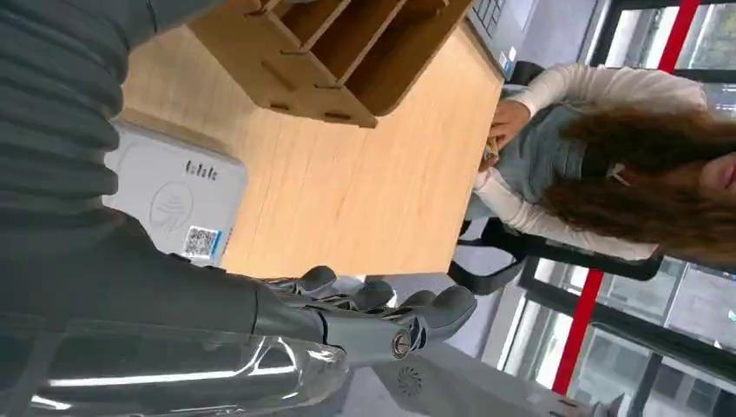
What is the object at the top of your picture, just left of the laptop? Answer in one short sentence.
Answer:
It is a brown wooden organizer with open compartments.
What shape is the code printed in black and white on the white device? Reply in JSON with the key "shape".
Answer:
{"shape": "square"}
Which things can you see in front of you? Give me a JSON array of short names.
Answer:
["table", "wooden organizer", "white device", "laptop", "person", "chair", "windows", "robot hand"]
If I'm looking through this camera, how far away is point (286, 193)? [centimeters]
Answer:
35.5 cm
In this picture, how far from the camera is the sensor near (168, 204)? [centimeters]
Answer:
24.7 cm
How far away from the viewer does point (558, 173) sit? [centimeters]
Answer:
83.8 cm
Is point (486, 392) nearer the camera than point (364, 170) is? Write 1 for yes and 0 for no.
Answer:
0
